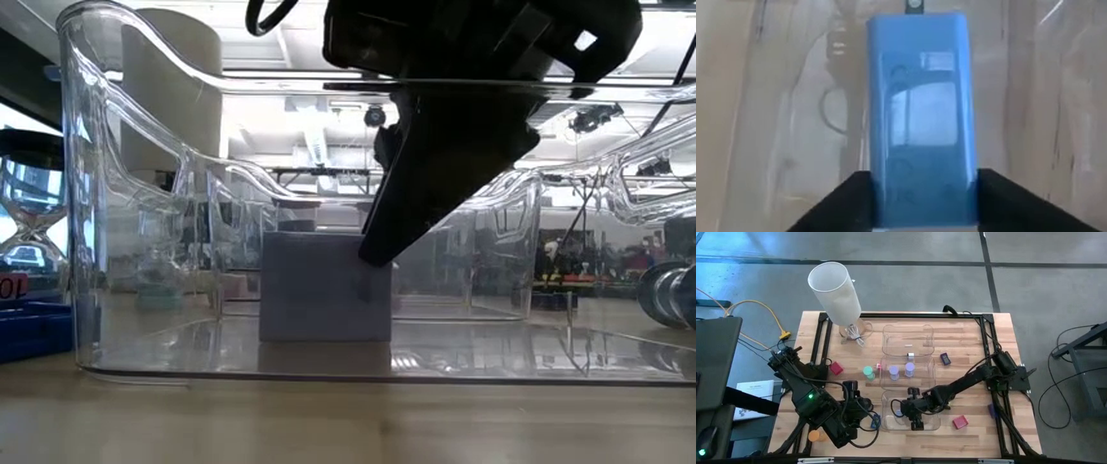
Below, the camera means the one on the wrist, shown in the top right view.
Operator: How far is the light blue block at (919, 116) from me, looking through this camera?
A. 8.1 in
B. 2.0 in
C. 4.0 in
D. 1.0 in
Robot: C.
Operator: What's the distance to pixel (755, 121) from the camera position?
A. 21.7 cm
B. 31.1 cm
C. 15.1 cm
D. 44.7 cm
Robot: C.
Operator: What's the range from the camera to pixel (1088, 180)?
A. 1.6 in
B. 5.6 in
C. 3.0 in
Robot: B.
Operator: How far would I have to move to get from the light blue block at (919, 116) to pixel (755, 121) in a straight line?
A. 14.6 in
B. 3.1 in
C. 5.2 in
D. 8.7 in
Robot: B.
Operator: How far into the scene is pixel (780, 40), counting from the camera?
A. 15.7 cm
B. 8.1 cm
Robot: A.
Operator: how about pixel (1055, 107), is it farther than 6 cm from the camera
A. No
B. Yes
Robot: B.
